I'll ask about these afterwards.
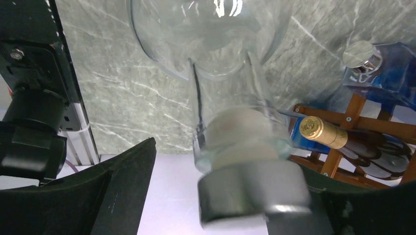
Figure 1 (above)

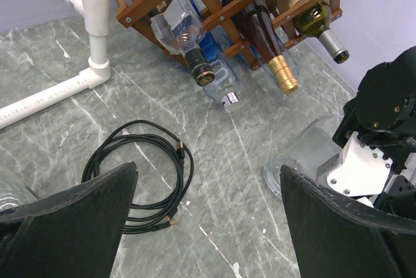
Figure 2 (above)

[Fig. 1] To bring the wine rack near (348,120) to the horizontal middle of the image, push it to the left.
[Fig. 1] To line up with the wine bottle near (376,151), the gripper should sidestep right.
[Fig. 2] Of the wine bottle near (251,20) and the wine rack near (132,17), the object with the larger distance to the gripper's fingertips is the wine bottle.
